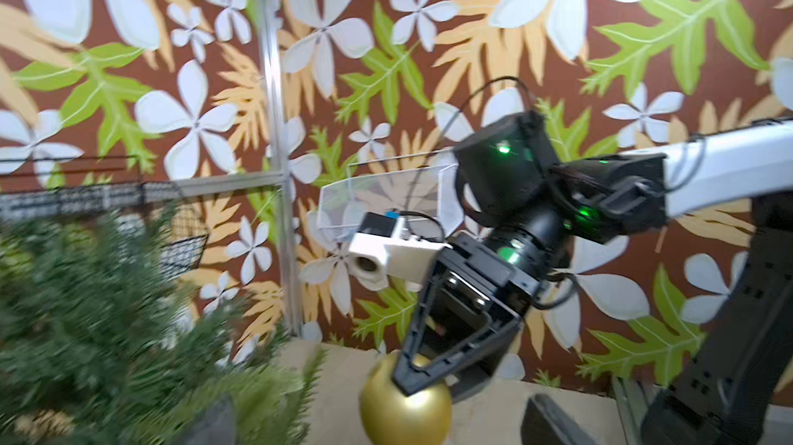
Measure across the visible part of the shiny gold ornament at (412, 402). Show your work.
Physical span ≈ 5.3 cm
Edge pixels: (363, 426), (446, 386)
Apparent span = √((446 − 363)² + (426 − 386)²) = 92 px
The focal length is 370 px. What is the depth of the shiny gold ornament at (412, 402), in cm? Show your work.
Distance = focal length × physical span / apparent span = 370 × 5.3 / 92 = 21.3 cm
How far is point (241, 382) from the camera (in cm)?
22.0
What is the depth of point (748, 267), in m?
0.371
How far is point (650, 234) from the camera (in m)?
0.620
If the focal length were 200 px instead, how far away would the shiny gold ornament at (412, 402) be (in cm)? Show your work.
Distance = focal length × physical span / apparent span = 200 × 5.3 / 92 = 11.5 cm
